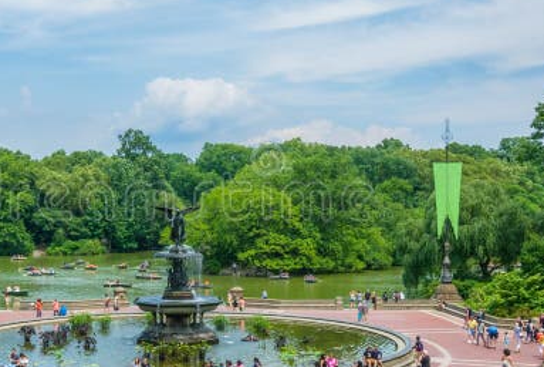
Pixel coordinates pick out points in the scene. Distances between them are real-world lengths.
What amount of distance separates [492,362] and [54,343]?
17988 mm

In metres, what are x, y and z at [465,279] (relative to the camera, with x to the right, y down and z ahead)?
(13.57, 6.83, 56.90)

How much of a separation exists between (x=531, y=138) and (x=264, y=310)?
2372cm

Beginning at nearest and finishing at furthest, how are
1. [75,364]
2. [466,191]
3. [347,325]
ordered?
[75,364]
[347,325]
[466,191]

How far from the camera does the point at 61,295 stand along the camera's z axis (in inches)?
2430

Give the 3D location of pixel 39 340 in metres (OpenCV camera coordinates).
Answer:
(-10.52, 7.11, 33.84)

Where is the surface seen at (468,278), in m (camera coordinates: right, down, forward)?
(13.92, 6.80, 57.54)

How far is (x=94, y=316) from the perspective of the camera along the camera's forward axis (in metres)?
40.7

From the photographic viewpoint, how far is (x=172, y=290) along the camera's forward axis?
33758 millimetres

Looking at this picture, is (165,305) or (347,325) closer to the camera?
(165,305)

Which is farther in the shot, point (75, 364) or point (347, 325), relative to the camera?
point (347, 325)

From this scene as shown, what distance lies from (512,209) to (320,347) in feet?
88.7

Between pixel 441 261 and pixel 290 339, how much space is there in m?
24.5

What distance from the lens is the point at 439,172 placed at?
49488 millimetres

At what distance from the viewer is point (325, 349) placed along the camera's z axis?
33.0 meters

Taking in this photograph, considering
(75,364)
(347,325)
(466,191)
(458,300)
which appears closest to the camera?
(75,364)

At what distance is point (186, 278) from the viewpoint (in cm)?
3464

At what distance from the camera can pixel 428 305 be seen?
4752cm

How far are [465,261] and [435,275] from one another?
3215 mm

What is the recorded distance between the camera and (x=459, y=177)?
49.1 metres

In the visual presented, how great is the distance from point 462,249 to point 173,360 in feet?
104

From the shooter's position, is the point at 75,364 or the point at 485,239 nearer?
the point at 75,364

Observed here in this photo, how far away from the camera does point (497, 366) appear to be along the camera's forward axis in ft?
99.3
